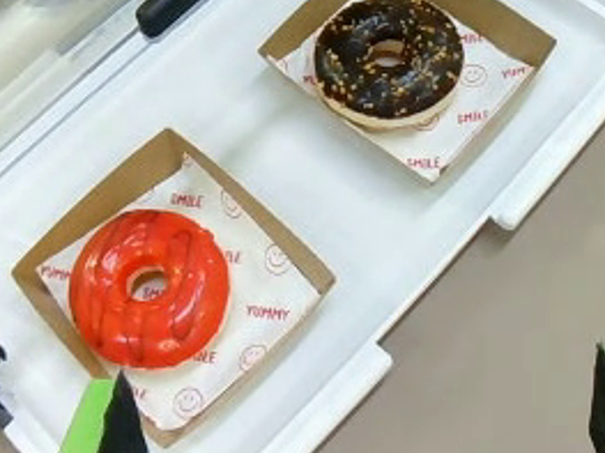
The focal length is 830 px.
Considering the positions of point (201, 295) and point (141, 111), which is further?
point (141, 111)

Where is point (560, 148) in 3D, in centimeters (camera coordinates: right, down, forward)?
(15.1, -4.4, 47.3)

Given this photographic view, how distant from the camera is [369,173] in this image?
496mm

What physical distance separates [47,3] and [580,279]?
12.89 inches

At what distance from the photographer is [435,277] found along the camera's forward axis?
1.564ft

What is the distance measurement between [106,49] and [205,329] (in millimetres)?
173

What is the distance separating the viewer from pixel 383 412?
1.481ft

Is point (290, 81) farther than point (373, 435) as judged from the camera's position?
Yes

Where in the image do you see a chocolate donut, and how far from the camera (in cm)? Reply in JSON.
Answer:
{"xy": [389, 60], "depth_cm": 50.0}

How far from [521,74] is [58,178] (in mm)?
301

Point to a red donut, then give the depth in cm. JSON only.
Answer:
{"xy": [150, 283], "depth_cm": 46.0}

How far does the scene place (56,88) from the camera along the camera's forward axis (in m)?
0.34

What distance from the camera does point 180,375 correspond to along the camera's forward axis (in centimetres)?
44.9

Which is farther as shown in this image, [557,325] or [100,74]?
[557,325]

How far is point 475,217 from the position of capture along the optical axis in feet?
1.54

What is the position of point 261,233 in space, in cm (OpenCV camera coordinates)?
(-2.4, 0.4, 48.3)

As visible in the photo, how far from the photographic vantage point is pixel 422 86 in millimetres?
490

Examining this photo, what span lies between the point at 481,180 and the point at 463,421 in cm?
14.3

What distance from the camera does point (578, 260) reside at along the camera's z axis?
0.47m
